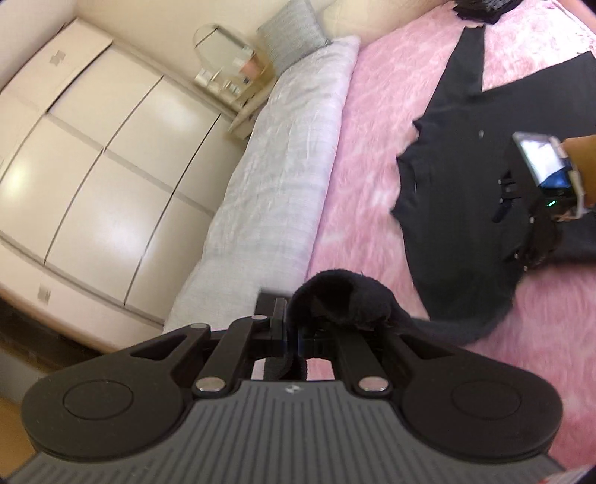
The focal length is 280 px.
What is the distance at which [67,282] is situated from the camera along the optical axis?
1341 mm

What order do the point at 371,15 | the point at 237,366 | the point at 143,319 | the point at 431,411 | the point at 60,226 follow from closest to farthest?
1. the point at 431,411
2. the point at 237,366
3. the point at 371,15
4. the point at 60,226
5. the point at 143,319

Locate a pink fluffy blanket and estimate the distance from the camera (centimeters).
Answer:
[365, 157], 78.7 centimeters

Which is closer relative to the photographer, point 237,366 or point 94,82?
point 237,366

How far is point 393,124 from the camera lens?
75.4 cm

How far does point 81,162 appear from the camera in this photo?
4.636 ft

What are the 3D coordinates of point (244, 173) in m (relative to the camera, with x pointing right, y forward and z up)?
(-0.203, 1.095, 0.280)

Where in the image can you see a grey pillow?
[293, 34]

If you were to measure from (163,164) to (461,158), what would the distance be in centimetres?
189.5

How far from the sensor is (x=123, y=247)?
1626 millimetres

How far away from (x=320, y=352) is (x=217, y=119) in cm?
233.5

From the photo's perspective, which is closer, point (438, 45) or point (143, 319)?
point (438, 45)

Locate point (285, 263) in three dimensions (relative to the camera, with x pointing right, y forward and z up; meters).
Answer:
(-0.025, 0.730, -0.054)

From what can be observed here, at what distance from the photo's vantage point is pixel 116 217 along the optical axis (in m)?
1.599

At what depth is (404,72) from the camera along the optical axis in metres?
0.819

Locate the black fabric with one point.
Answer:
[335, 297]

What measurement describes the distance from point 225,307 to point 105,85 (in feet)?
6.457

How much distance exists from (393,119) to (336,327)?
83.5cm

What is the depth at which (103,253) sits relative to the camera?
1529 millimetres

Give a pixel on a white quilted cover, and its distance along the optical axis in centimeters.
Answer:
(283, 178), 86.8 centimeters

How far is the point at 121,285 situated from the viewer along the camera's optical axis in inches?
63.06
